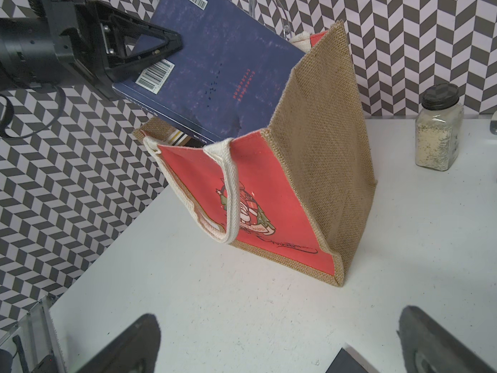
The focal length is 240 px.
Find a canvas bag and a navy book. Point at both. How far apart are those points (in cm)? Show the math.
Canvas bag: at (297, 168), depth ≈ 22.3 cm
Navy book: at (214, 90), depth ≈ 27.7 cm
Difference across the image ≈ 12.4 cm
Depth difference = 27.7 - 22.3 = 5.4 cm
Straight-line distance = sqrt(difference across the image^2 + depth difference^2) = sqrt(12.4^2 + 5.4^2) = 13.5 cm
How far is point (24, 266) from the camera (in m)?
0.555
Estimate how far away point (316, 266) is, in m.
0.330
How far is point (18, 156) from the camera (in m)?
0.517
